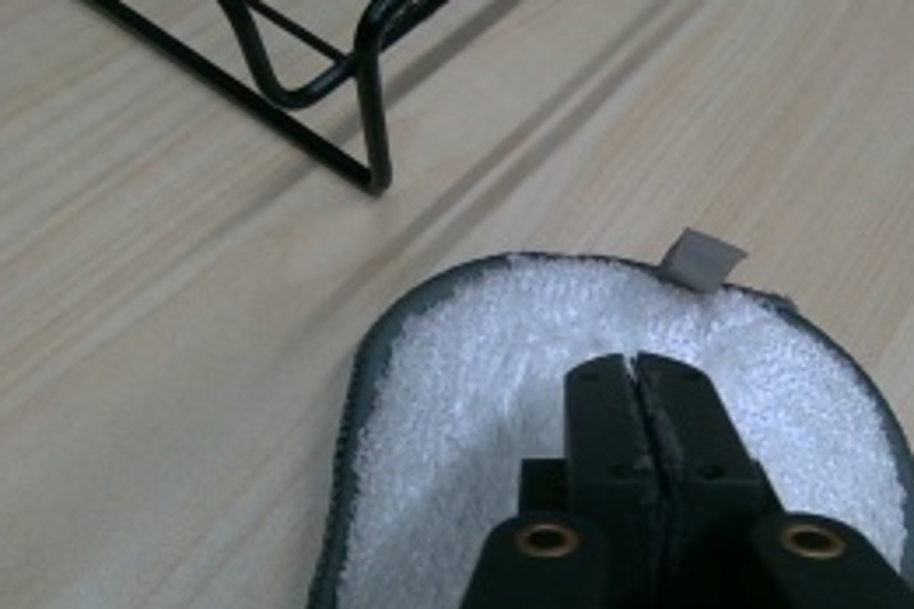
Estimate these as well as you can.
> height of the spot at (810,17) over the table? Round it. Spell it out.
Zero centimetres.
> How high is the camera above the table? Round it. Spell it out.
Thirteen centimetres.
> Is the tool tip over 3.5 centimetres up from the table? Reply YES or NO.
NO.
